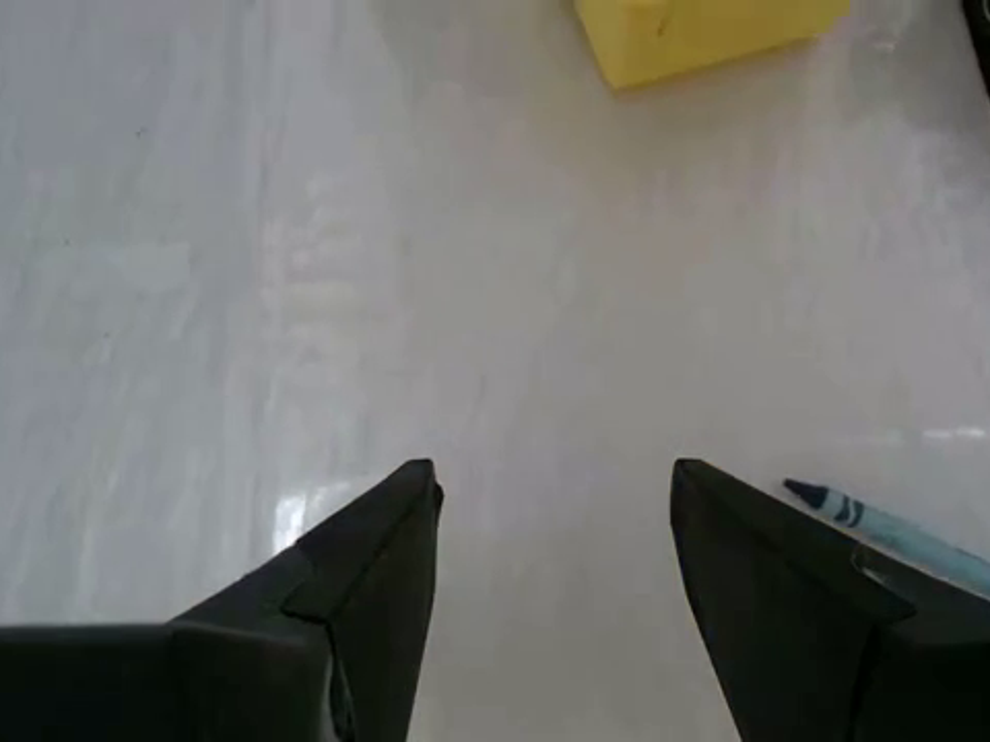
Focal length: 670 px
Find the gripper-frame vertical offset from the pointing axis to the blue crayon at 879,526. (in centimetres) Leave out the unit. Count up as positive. -5.4
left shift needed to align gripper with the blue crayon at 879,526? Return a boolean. False
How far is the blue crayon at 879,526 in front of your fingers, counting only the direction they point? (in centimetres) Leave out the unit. 7.5
